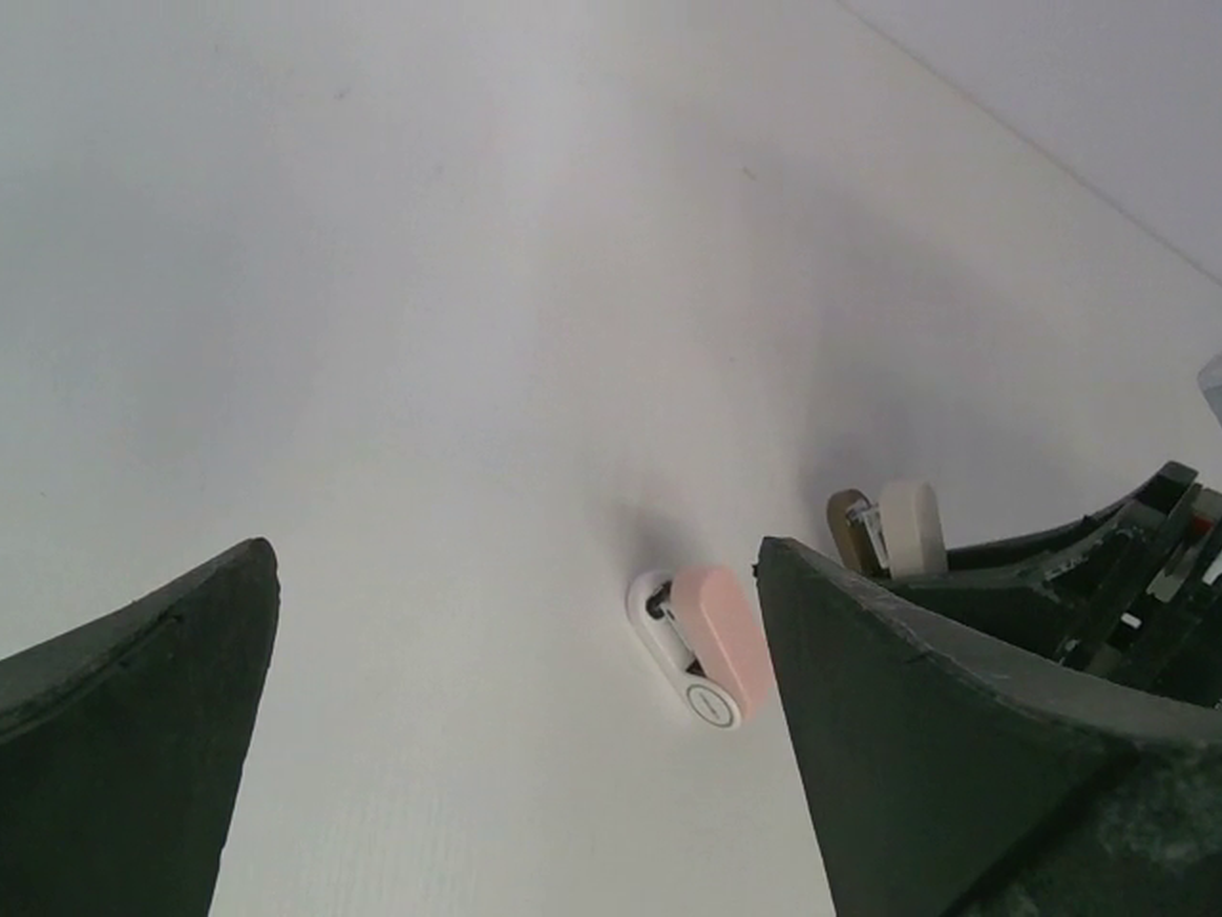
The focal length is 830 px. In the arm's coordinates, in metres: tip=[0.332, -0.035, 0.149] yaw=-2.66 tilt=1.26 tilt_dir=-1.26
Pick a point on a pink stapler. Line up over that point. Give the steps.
Pink stapler: pixel (688, 606)
Going straight down, the gripper lands at: (317, 643)
Error right in the picture ≈ 0.129 m
Error up in the picture ≈ 0.018 m
Picture right, in the arm's axes = (cos(yaw), sin(yaw)) = (cos(-2.66), sin(-2.66)) = (-0.886, -0.463)
Picture up, in the arm's axes = (-sin(yaw), cos(yaw)) = (0.463, -0.886)
Move = error right * picture right + error up * picture up = 0.129 * (-0.886, -0.463) + 0.018 * (0.463, -0.886) = (-0.106, -0.076) m
New position = tip + move = (0.332, -0.035) + (-0.106, -0.076) = (0.226, -0.111) m
Distance to move = sqrt((-0.106)^2 + (-0.076)^2) = 0.130 m
Lined up before moving (within 0.02 m)? 0.130 >= 0.02, so no
